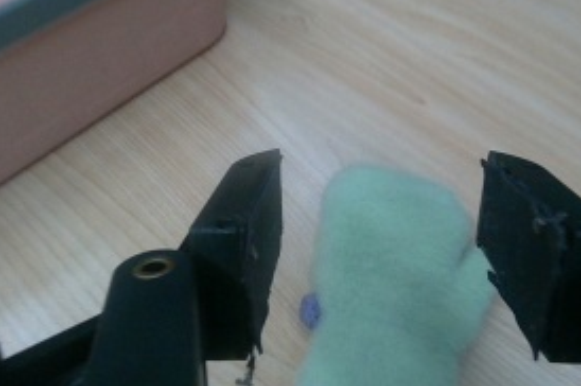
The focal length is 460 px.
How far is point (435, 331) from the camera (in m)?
0.185
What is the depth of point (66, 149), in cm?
25.0
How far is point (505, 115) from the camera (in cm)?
26.7
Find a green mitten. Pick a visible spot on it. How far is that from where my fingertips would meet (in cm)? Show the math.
Where the fingertips would meet: at (372, 194), depth ~ 11.2 cm
Green mitten: at (403, 289), depth ~ 19.2 cm
Forward = object depth - fingertip depth = 19.2 - 11.2 = 8.0 cm
Right of the fingertips ~ 1.9 cm
Down from the fingertips ~ 4.5 cm
Straight-line distance = sqrt(forward**2 + right**2 + down**2) = sqrt(8.0**2 + 1.9**2 + 4.5**2) = 9.4 cm
